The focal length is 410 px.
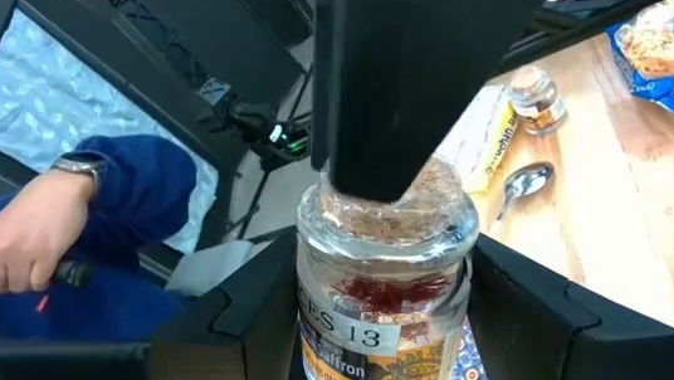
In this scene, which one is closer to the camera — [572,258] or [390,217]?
[390,217]

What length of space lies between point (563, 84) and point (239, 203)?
257.2cm

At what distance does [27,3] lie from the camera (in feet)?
7.472

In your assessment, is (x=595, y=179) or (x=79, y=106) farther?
(x=79, y=106)

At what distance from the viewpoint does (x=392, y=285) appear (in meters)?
0.075

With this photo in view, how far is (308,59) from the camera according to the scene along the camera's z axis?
11.467 feet

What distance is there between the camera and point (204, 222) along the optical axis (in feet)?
8.250

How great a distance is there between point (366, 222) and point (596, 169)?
0.333 meters

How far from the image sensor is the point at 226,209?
109.82 inches

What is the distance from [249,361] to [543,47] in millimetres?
496

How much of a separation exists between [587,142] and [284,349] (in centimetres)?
36.1

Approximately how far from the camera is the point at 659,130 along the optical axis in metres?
0.318

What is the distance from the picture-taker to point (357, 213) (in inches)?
2.97

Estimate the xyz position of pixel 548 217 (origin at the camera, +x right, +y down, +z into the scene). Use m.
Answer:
(0.175, 0.022, 0.333)

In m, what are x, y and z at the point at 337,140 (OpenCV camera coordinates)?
(0.000, -0.008, 0.063)

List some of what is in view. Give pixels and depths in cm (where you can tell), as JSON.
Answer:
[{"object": "glass spice jar", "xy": [386, 274]}, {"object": "small jar", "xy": [536, 97], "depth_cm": 36.7}]

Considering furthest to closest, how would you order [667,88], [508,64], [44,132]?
[44,132], [508,64], [667,88]

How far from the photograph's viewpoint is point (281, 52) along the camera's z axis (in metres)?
3.418
